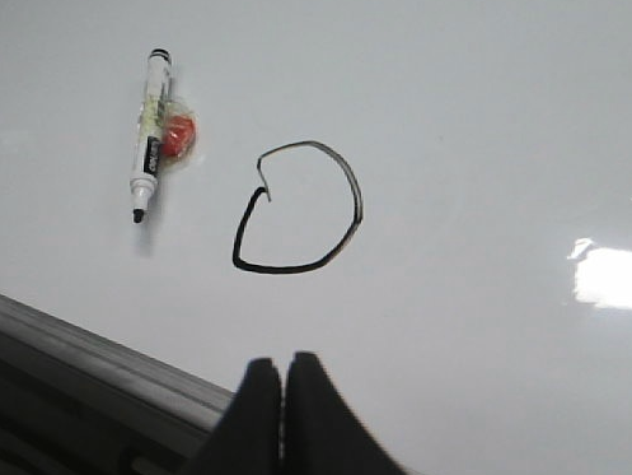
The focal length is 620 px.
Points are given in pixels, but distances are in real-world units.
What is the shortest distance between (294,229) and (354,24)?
0.462 feet

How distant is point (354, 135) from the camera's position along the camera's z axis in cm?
33.7

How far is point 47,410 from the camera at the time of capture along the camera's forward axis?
0.46 meters

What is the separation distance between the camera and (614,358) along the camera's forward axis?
23.8 cm

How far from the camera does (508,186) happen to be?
0.29 meters

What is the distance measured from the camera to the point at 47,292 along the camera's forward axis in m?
0.37

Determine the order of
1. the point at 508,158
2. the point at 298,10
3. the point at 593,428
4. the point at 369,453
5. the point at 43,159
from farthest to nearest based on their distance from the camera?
the point at 43,159 > the point at 298,10 > the point at 508,158 > the point at 593,428 > the point at 369,453

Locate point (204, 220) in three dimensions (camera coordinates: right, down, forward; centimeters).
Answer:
(-6.3, -0.9, 34.8)

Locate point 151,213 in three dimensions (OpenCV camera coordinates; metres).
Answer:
(-0.098, -0.014, 0.368)

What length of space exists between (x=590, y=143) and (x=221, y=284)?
18.7 cm

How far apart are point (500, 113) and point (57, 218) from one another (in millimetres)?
276

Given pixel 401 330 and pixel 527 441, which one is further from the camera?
pixel 401 330

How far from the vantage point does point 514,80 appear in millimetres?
315

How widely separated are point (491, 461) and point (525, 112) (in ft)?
0.53

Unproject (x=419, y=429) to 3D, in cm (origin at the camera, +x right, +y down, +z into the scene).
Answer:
(4.1, 7.6, 25.1)

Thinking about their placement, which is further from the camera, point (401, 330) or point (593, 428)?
point (401, 330)

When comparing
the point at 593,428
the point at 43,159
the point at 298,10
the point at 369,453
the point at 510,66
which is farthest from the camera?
the point at 43,159

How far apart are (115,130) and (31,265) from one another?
10.5cm

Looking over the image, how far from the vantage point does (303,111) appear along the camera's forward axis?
0.36 meters

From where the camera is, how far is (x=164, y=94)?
1.286 feet

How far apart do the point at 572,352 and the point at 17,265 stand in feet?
1.06

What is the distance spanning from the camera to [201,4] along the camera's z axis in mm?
448
